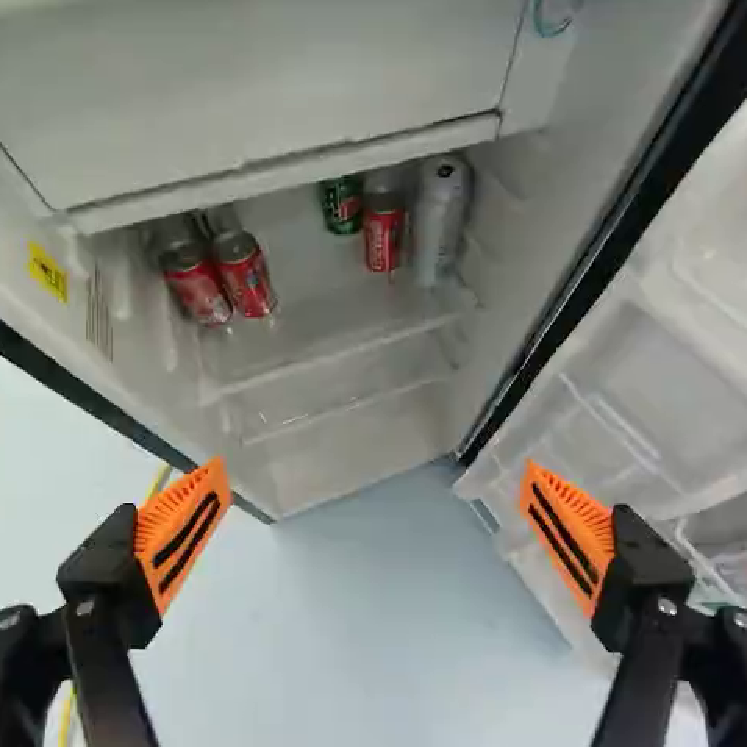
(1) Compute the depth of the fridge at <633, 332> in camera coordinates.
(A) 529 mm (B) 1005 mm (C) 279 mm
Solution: (C) 279 mm
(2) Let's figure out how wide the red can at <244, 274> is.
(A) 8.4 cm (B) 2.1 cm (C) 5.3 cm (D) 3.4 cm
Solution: (C) 5.3 cm
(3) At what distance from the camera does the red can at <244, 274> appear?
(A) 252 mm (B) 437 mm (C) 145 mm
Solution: (B) 437 mm
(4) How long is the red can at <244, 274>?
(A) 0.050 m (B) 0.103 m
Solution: (B) 0.103 m
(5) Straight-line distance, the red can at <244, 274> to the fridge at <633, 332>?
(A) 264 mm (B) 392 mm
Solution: (B) 392 mm
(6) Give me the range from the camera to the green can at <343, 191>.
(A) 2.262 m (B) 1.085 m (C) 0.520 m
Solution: (C) 0.520 m
